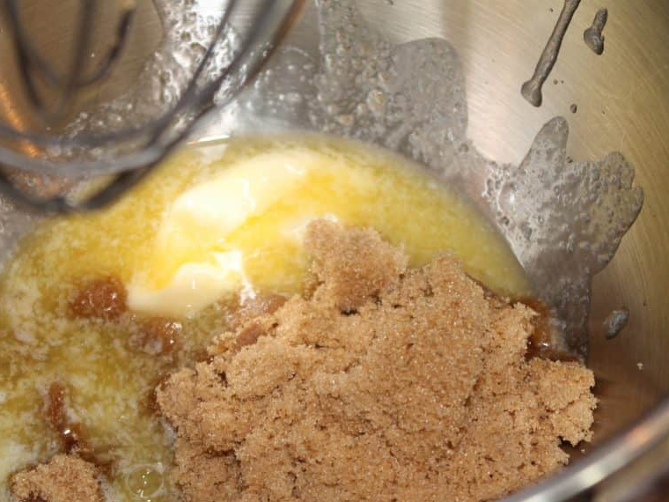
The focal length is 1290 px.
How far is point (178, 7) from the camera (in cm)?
40.4
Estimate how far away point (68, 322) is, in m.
0.373
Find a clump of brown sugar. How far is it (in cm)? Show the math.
Position in the image: (363, 409)
Endpoints: (175, 466), (586, 369)
Apparent span = sqrt((586 - 175)^2 + (466 - 369)^2) = 422 px
Actual span ≈ 11.0 cm
Distance from the camera = focal length * actual span / apparent span = 1290 * 11.0 / 422 = 33.6 cm
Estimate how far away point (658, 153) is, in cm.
34.6
